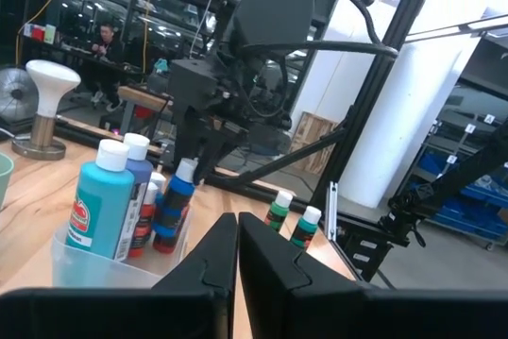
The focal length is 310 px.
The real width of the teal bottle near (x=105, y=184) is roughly five centimetres.
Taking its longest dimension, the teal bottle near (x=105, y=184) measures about eleven centimetres.
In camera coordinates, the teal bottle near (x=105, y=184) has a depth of twenty-seven centimetres.
